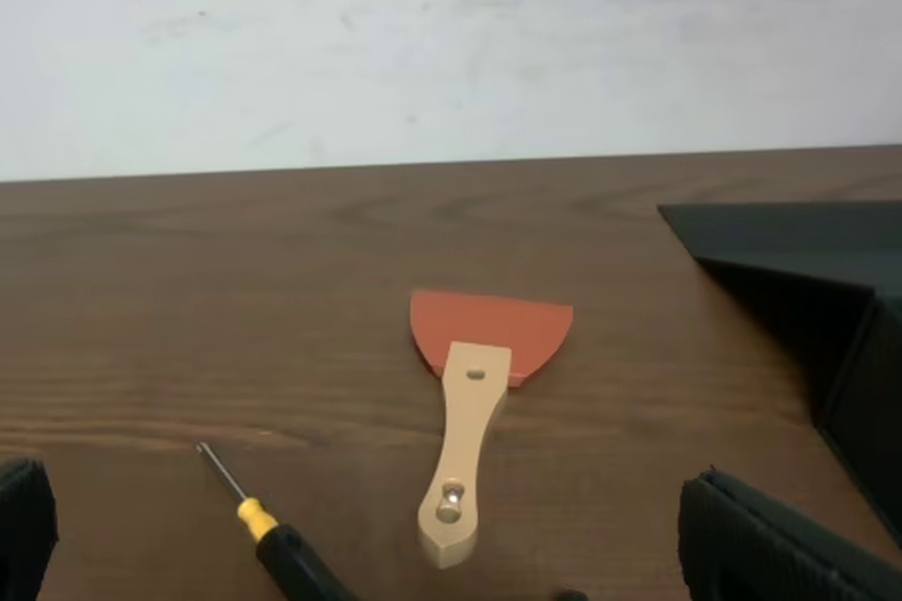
What lateral correction lines the TCP up with the screwdriver at (284, 556)?
The side offset from the fingertips to the screwdriver at (284, 556) works out to 3.4 centimetres to the left.

State the up/down offset of the screwdriver at (284, 556) from the gripper's pointing line in the tool frame.
In tool coordinates, the vertical delta from the gripper's pointing axis to the screwdriver at (284, 556) is 14.0 centimetres down.

What forward distance along the tool axis separates the fingertips from the screwdriver at (284, 556)?
The axial distance from the jaws to the screwdriver at (284, 556) is 10.8 centimetres.

